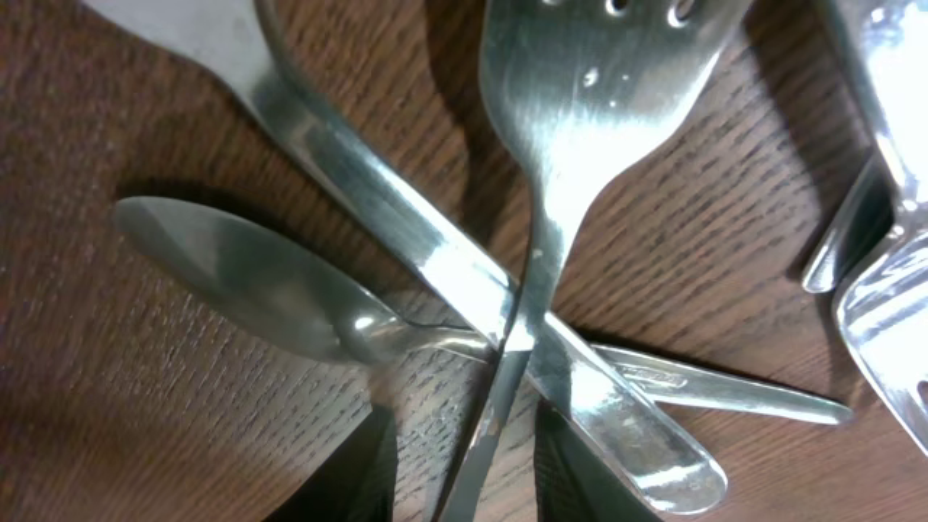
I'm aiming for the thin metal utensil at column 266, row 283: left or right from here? left
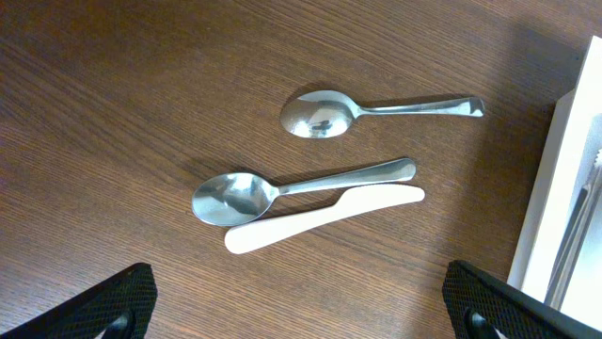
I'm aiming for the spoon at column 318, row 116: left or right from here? right
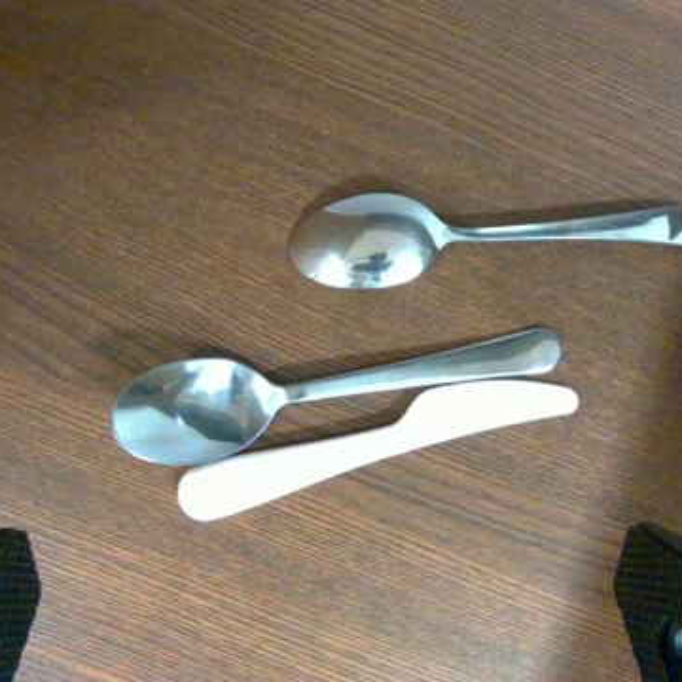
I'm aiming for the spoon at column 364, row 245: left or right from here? right
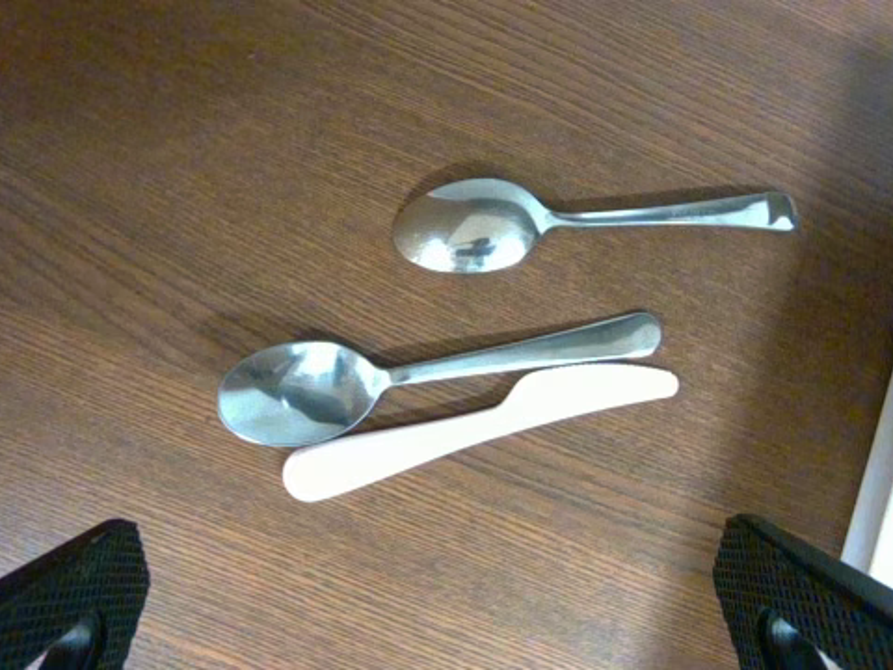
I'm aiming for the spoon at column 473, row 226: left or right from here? right
